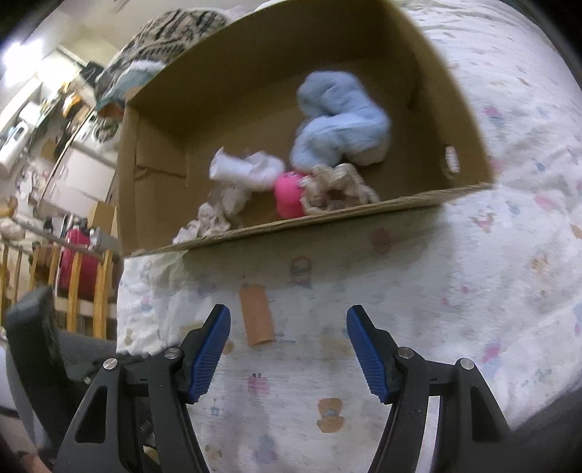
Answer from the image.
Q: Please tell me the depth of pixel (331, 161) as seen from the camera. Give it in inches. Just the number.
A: 5.9
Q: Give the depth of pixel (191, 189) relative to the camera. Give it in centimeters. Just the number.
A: 25.8
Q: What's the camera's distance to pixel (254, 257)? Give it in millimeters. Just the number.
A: 208
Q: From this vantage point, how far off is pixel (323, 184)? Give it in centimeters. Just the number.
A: 14.2
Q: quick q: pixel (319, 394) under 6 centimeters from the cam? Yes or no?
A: No.
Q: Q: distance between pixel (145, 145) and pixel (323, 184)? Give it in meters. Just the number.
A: 0.213
